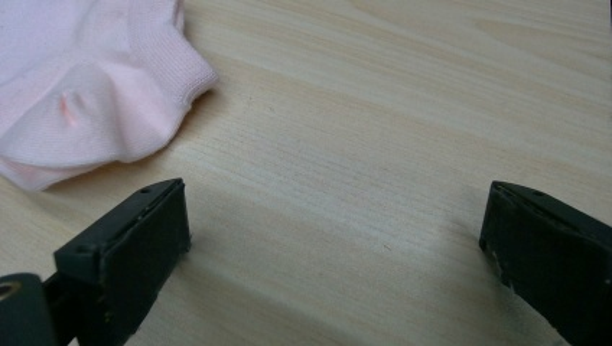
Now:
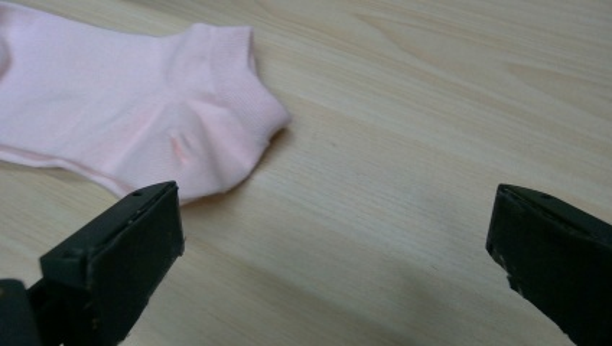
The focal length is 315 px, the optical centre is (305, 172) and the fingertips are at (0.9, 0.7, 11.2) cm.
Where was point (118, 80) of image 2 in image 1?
[24, 43]
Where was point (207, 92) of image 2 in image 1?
[121, 52]
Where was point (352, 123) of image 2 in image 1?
[296, 85]
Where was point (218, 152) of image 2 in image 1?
[129, 118]
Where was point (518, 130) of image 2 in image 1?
[489, 88]
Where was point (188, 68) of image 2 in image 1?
[102, 26]
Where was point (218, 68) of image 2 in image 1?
[136, 24]
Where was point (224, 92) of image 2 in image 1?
[140, 50]
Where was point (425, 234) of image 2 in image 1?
[376, 207]
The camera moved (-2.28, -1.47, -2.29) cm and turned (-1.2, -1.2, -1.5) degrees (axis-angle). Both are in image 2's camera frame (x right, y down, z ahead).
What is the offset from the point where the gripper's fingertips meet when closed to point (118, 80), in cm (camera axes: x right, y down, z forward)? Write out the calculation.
Match in image 1: (24, 43)
Lens distortion: small
Without the rotation = (24, 43) rotated by (1.2, 1.2, 1.5) degrees = (37, 30)
Shift in x = 37 - 118 = -81 px
Pixels from centre = 37 - 305 = -268 px
Depth = (focal length * move right - pixels from centre * move ahead) / shift = (315 * (-2.28) - (-268) * (-2.29)) / (-81) = (-718.2 - 613.72) / (-81) = -1331.92 / (-81) = 16.4 cm
Right of the camera = (x - centre x) * depth / focal length = (118 - 305) * 16.4 / 315 = -9.7 cm
Down from the camera = (y - centre y) * depth / focal length = (80 - 172) * 16.4 / 315 = -4.8 cm
Offset = (right, down, depth) - fingertips = (-9.7, -4.8, 16.4) - (0.9, 0.7, 11.2) = (-10.6, -5.5, 5.2) cm
Would the fingertips close on that exact spot? no
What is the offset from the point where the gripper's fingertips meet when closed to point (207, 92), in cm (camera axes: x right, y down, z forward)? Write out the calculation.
Match in image 1: (121, 52)
Lens distortion: small
Without the rotation = (121, 52) rotated by (1.2, 1.2, 1.5) degrees = (132, 41)
Shift in x = 132 - 207 = -75 px
Pixels from centre = 132 - 305 = -173 px
Depth = (focal length * move right - pixels from centre * move ahead) / shift = (315 * (-2.28) - (-173) * (-2.29)) / (-75) = (-718.2 - 396.17) / (-75) = -1114.37 / (-75) = 14.9 cm
Right of the camera = (x - centre x) * depth / focal length = (207 - 305) * 14.9 / 315 = -4.6 cm
Down from the camera = (y - centre y) * depth / focal length = (92 - 172) * 14.9 / 315 = -3.8 cm
Offset = (right, down, depth) - fingertips = (-4.6, -3.8, 14.9) - (0.9, 0.7, 11.2) = (-5.5, -4.5, 3.7) cm
Would the fingertips close on that exact spot? no
